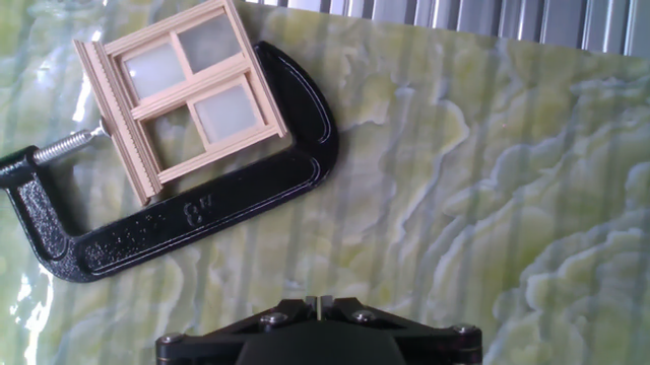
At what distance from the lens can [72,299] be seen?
427 mm

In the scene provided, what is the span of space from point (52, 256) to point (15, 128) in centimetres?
12.7

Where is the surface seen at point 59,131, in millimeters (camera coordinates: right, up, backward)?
(-251, 44, -432)

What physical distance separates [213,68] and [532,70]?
0.29m

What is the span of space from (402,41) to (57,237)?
362mm

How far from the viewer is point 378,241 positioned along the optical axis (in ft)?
1.39

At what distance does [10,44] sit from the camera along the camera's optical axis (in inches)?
17.11

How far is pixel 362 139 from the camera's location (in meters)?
0.43

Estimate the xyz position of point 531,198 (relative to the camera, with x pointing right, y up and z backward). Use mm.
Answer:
(187, -18, -422)

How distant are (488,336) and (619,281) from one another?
0.13 m

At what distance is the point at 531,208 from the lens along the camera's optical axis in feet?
1.39

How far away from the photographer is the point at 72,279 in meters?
0.42

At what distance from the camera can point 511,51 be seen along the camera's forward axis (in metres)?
0.43

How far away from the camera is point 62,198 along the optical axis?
42.8cm

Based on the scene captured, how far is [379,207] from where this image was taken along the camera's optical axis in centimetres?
42.5

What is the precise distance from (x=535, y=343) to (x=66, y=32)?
52.1 centimetres

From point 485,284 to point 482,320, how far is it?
0.03 m

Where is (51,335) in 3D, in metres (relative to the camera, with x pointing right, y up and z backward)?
(-0.256, -0.145, -0.426)
